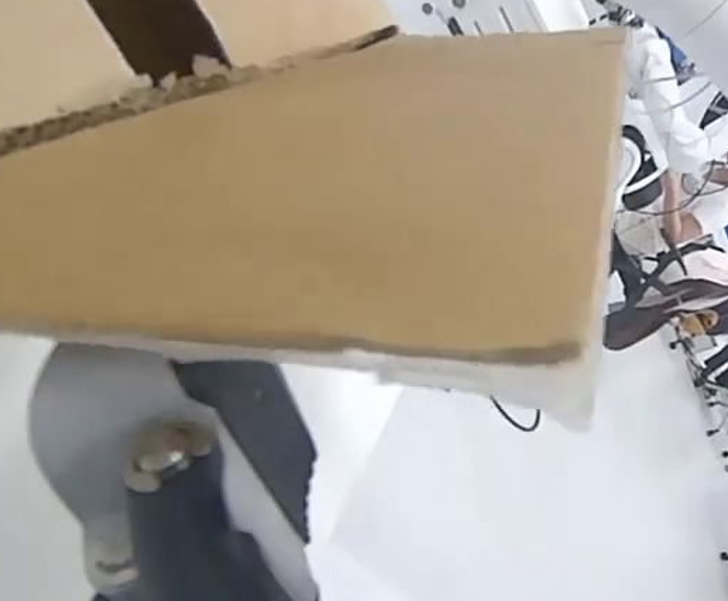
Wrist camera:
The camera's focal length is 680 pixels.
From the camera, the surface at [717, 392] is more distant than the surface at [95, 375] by 170.9 in.
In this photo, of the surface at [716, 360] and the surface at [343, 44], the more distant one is the surface at [716, 360].
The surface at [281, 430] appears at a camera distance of 4.3 in.
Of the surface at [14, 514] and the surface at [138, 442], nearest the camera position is the surface at [138, 442].
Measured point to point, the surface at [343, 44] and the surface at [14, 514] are 9.0 in apart.
